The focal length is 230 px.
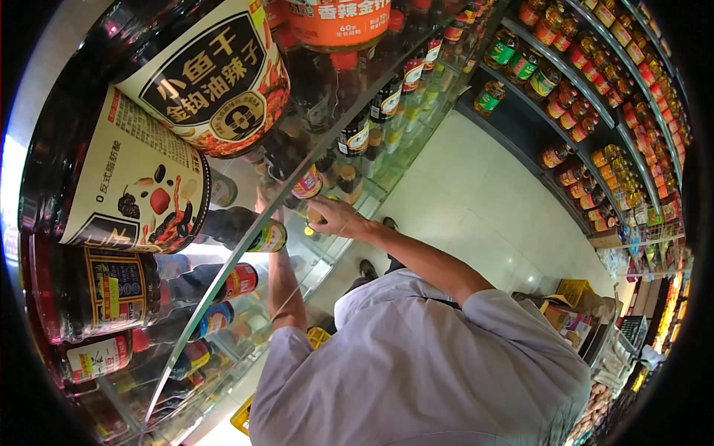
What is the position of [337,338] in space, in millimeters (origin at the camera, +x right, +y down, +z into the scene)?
(-26, 261, 375)

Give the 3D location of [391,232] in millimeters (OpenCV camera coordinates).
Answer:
(77, 63, 437)

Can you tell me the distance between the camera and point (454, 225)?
134.1 centimetres

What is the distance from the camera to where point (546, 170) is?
4.138 feet

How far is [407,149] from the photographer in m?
1.045

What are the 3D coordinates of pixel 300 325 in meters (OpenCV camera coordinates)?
(-0.097, 0.238, 0.379)

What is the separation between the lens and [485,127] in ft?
4.706

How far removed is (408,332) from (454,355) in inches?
4.26

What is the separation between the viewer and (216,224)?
0.276m

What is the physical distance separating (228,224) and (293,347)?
22.2 centimetres

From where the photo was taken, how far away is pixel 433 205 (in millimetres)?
1390

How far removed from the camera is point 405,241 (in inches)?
16.52

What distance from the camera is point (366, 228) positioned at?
0.462 meters

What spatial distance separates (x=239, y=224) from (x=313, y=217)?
8.40 inches

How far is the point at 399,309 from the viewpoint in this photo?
1.208 feet

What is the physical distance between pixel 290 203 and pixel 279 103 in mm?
474
